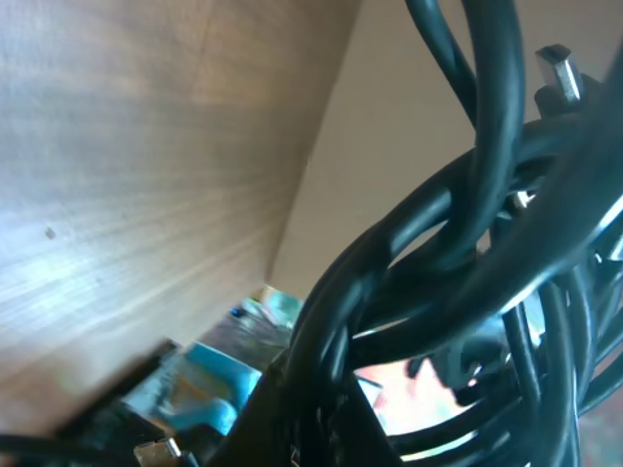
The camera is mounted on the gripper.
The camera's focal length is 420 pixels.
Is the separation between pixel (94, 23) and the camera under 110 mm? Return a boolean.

False

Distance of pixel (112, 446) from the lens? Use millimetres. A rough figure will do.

446 mm

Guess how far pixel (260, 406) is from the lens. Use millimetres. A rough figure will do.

71 mm

